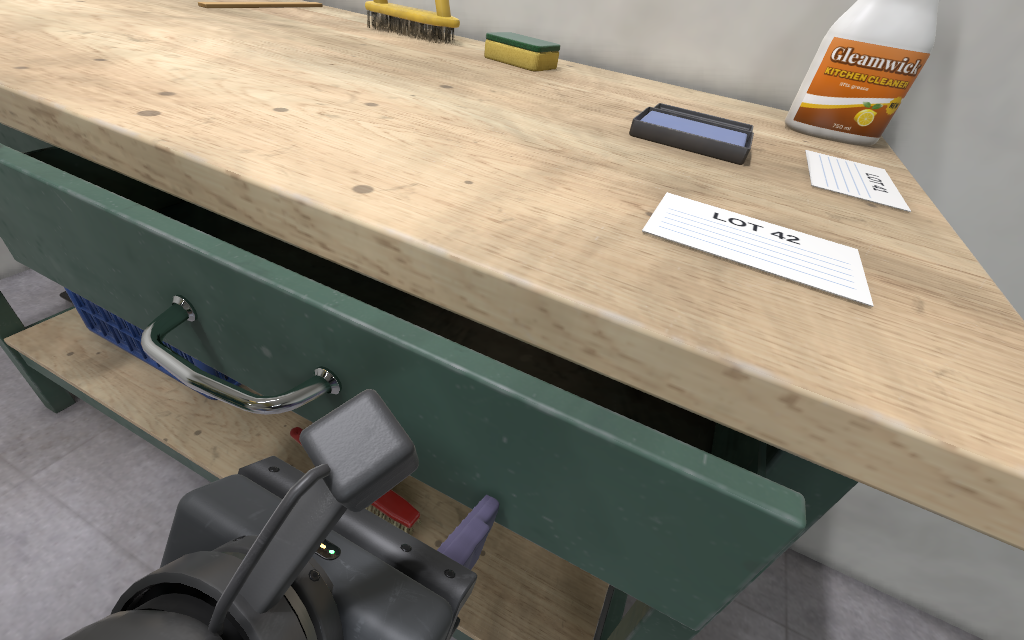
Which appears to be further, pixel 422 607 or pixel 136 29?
pixel 136 29

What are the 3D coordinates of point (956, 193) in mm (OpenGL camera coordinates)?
(616, 175, -636)

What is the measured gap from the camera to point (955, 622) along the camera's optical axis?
1.008 metres

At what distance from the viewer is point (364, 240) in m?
0.254

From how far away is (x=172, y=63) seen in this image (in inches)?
17.19

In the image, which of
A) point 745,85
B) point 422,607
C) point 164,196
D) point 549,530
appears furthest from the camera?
point 745,85

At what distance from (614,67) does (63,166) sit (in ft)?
2.334

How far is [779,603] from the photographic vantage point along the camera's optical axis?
1002 mm

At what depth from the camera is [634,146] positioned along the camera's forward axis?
0.423 m

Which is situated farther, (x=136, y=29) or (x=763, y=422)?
(x=136, y=29)

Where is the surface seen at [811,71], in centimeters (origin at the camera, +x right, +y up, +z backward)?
(34.6, 28.7, -53.0)

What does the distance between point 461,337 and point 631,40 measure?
1.914 feet

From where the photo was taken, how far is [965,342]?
23.1cm

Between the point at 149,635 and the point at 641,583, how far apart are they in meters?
0.225

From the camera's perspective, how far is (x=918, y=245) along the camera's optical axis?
325mm

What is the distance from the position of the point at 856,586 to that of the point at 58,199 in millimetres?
1502

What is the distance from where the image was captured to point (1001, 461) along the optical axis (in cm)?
17.0

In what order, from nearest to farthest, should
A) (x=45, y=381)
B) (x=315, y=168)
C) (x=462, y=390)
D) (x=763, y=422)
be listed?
(x=763, y=422)
(x=462, y=390)
(x=315, y=168)
(x=45, y=381)

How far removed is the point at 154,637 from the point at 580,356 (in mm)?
180

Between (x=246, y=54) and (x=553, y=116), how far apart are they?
34.5 cm

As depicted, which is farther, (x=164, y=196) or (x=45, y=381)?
(x=45, y=381)

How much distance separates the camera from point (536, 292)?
0.221 metres

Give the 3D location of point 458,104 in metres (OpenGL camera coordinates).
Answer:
(-0.053, 0.215, -0.457)
